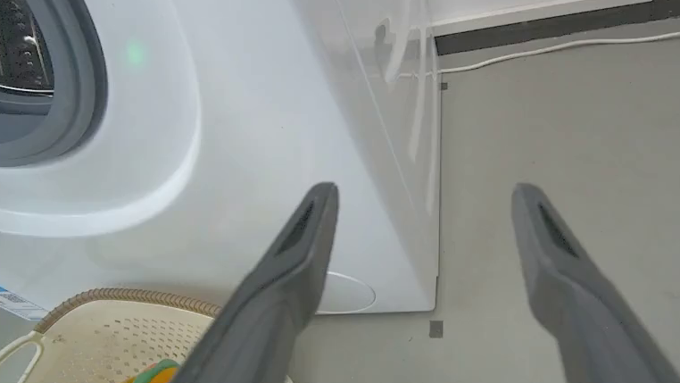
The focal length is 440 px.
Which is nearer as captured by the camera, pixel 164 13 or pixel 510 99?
pixel 164 13

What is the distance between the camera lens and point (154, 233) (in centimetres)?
45.4

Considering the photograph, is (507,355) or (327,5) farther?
(507,355)

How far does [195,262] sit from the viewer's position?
484 mm

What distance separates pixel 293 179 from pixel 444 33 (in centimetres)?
56.7

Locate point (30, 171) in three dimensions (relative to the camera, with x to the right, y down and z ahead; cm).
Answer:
(-27.7, -1.7, 44.8)

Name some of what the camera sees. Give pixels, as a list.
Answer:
- grey rubber ring [71, 33]
- white cable [647, 36]

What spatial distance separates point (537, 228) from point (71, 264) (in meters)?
0.563

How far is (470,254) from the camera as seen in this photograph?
57.0cm

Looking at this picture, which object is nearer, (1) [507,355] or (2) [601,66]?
(1) [507,355]

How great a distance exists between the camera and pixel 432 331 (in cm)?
52.6

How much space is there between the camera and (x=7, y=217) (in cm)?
50.7

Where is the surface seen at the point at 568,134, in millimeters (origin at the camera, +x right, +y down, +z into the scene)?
(350, -90, 629)

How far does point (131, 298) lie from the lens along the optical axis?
525mm

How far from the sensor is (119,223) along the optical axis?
456 millimetres

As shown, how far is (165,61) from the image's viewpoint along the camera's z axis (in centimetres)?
32.0

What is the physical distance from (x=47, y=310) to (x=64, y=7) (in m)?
0.513

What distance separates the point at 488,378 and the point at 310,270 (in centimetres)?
45.3
